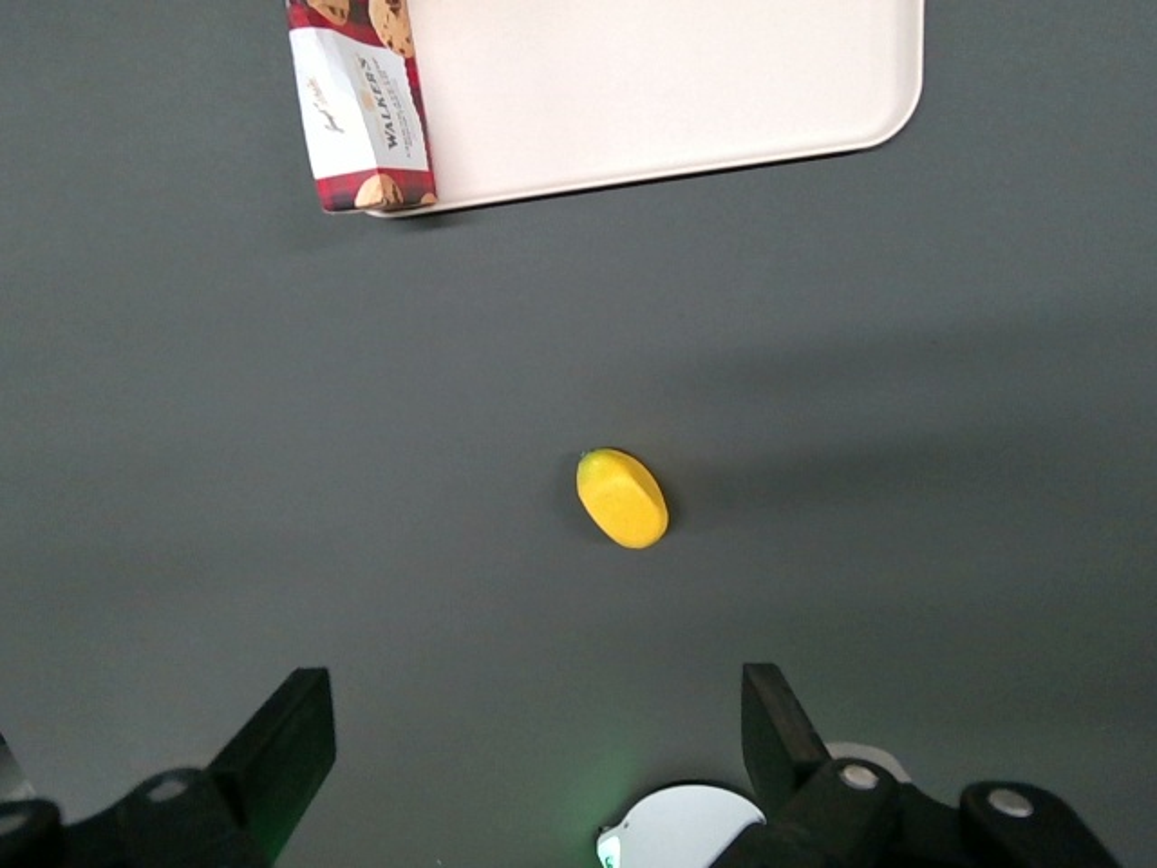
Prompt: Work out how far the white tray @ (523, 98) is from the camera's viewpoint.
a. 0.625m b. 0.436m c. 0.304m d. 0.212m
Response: b

